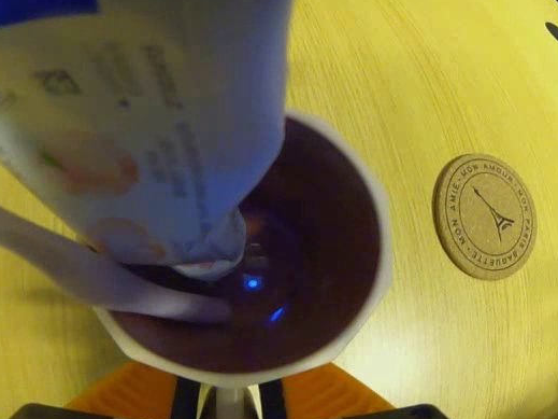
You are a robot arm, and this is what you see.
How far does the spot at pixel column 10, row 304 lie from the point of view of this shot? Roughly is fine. 144 millimetres.
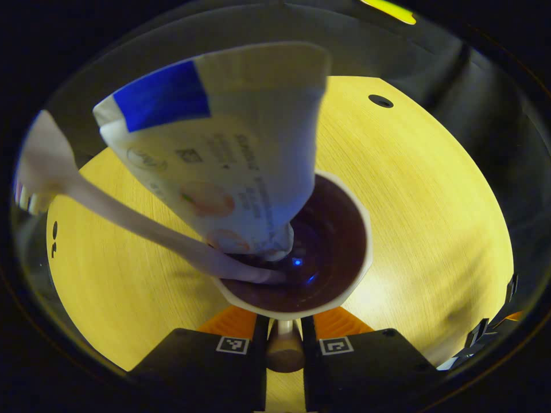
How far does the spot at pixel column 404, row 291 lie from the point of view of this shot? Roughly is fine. 139 millimetres.
